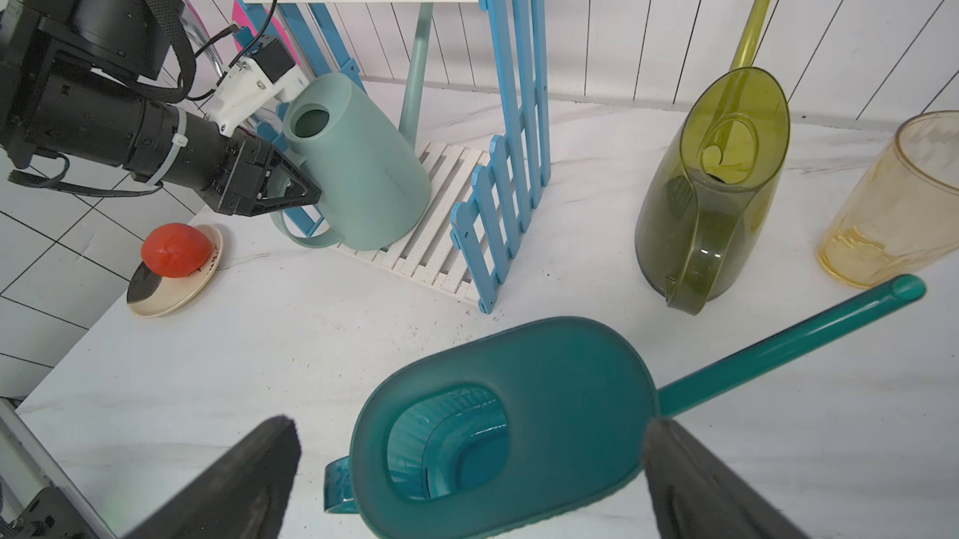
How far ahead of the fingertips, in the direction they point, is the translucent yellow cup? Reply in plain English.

212 mm or so.

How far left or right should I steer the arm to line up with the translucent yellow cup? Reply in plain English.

335 mm right.

